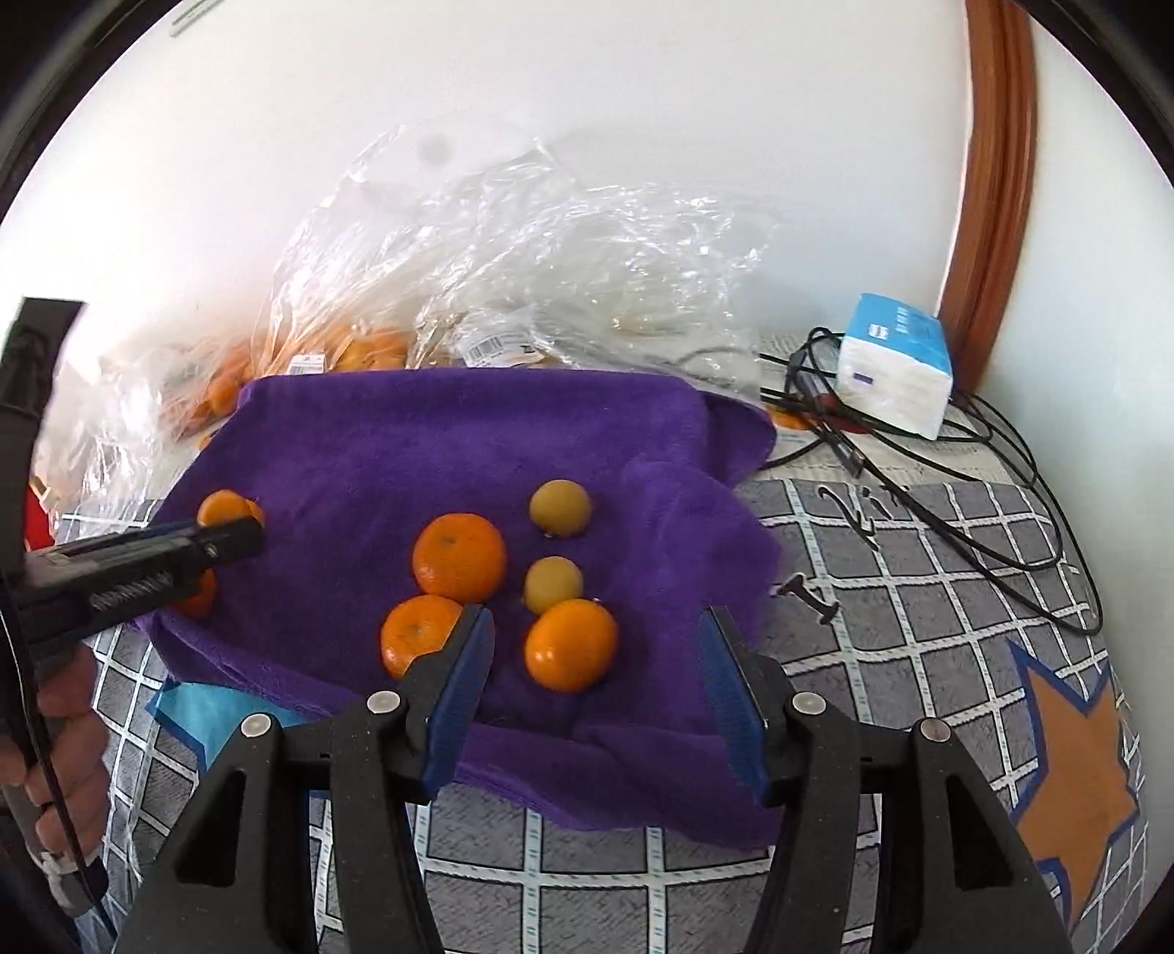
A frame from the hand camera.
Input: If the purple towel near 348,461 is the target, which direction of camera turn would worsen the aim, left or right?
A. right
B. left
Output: A
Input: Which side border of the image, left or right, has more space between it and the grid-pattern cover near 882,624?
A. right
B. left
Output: B
